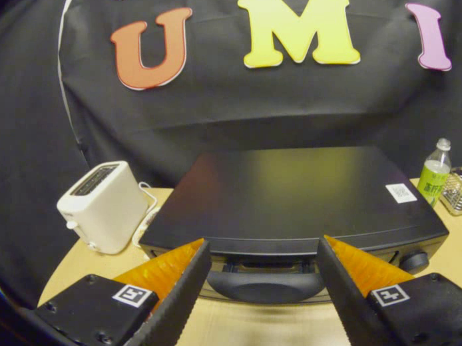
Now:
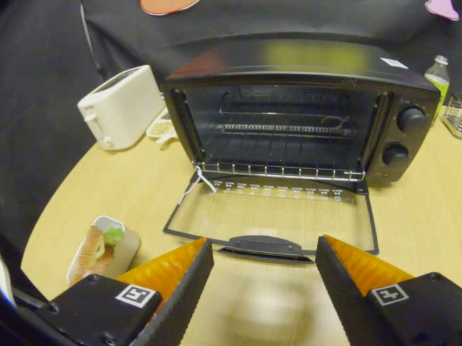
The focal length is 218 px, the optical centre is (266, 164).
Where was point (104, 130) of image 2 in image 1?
[87, 235]
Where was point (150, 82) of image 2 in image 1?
[130, 183]
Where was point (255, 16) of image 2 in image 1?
[239, 96]
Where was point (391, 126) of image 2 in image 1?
hidden
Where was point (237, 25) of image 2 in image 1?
[219, 107]
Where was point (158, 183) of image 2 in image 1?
hidden
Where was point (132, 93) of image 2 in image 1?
[111, 198]
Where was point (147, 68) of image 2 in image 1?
[125, 165]
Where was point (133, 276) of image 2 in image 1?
on the gripper
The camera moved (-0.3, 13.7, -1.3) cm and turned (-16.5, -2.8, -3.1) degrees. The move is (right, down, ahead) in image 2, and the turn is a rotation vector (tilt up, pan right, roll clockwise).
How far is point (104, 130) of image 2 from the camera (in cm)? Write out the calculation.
Same point in image 1: (87, 235)
Lens distortion: too large to triangulate
Depth by eye ≈ 37.1 cm
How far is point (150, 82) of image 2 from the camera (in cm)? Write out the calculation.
Same point in image 1: (130, 183)
Lens distortion: too large to triangulate
Depth by eye ≈ 45.8 cm
